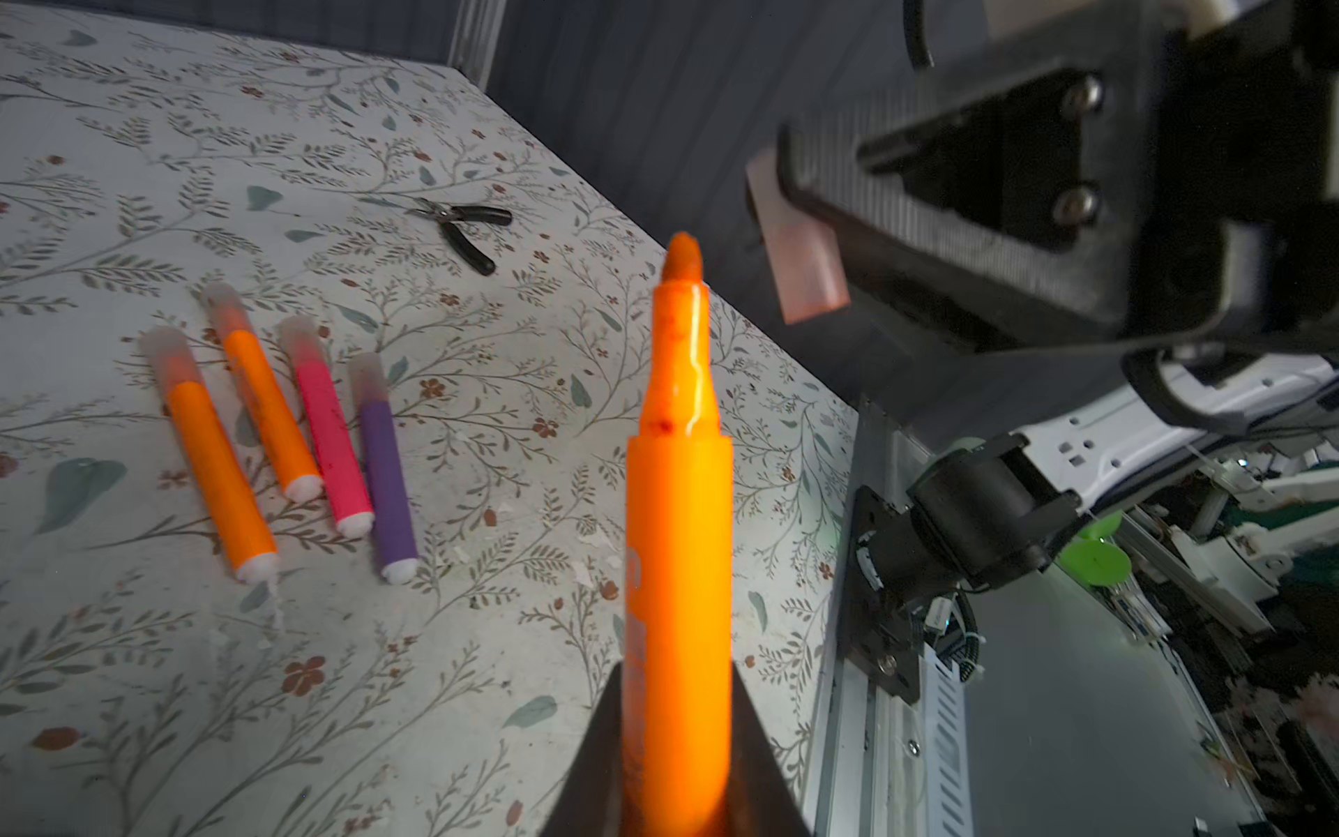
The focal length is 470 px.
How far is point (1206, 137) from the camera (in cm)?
9.7
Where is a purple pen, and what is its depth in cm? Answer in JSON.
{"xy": [392, 530], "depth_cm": 22.5}
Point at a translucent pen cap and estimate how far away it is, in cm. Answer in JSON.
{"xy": [164, 347], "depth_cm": 22.4}
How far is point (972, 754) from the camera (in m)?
0.351
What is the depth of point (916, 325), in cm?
12.8
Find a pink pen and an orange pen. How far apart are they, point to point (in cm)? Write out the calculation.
Pink pen: pixel (300, 341), depth ≈ 26.1 cm
Orange pen: pixel (681, 455), depth ≈ 6.0 cm
Difference in the image plane ≈ 21.2 cm
Depth difference = 26.1 - 6.0 = 20.1 cm
Total distance = sqrt(difference in the image plane^2 + depth difference^2) = sqrt(21.2^2 + 20.1^2) = 29.2 cm
